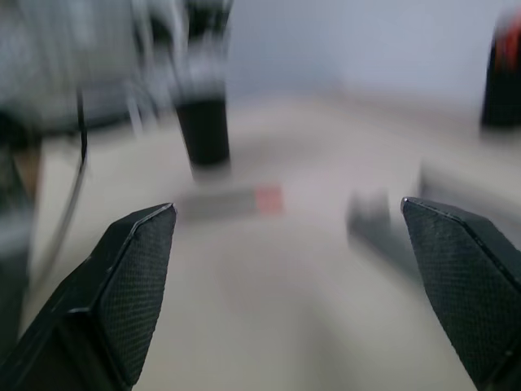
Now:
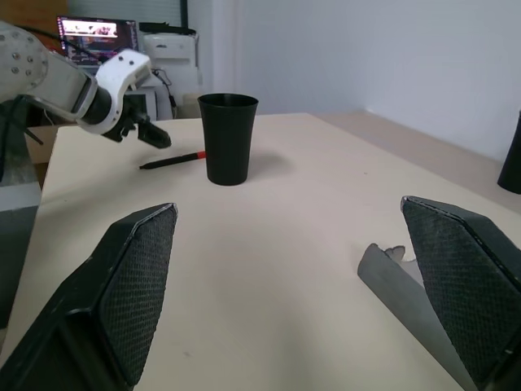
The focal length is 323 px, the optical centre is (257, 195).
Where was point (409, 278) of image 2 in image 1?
[395, 230]
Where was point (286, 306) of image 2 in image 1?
[285, 280]
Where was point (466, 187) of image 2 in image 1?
[447, 140]
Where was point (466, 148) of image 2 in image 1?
[442, 104]
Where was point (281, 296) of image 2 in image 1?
[279, 273]
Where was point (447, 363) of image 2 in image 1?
hidden
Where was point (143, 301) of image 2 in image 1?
on the gripper
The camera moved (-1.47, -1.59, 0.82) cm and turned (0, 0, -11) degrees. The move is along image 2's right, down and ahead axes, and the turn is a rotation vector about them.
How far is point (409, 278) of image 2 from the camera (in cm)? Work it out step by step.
In image 1: (395, 230)
Lens distortion: small
Corrected for the turn = (395, 230) rotated by (0, 0, 11) degrees = (386, 256)
Shift in x = 386 - 409 = -23 px
Pixels from centre = 386 - 257 = 129 px
Depth = (focal length · move right - pixels from centre · move ahead) / shift = (323 · (-1.47) - 129 · 0.82) / (-23) = (-474.81 - 105.78) / (-23) = -580.59 / (-23) = 25.2 cm
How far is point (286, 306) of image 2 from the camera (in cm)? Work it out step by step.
In image 1: (285, 280)
Lens distortion: small
Corrected for the turn = (285, 280) rotated by (0, 0, 11) degrees = (268, 284)
Shift in y = 284 - 306 = -22 px
Pixels from centre = 284 - 195 = 89 px
Depth = (focal length · move down - pixels from centre · move ahead) / shift = (323 · (-1.59) - 89 · 0.82) / (-22) = (-513.57 - 72.98) / (-22) = -586.55 / (-22) = 26.7 cm
